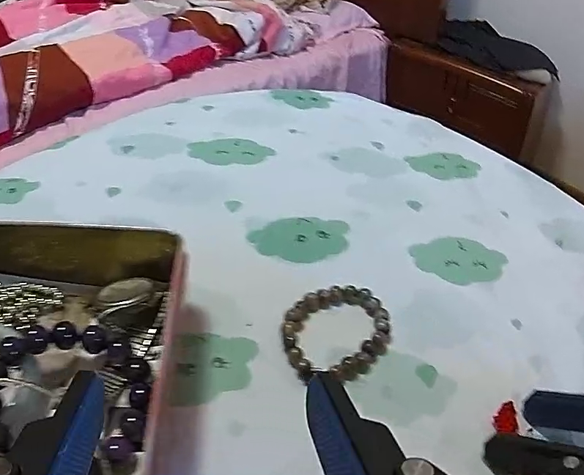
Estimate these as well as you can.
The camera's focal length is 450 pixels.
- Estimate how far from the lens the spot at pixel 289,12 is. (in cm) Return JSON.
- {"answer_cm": 139.7}
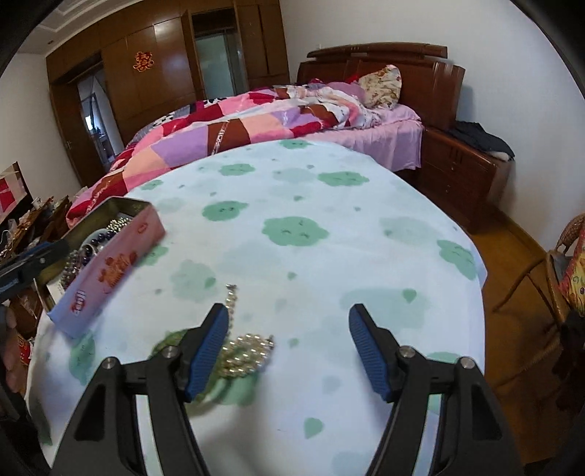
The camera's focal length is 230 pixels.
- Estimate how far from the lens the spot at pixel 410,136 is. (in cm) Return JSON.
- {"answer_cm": 102.0}
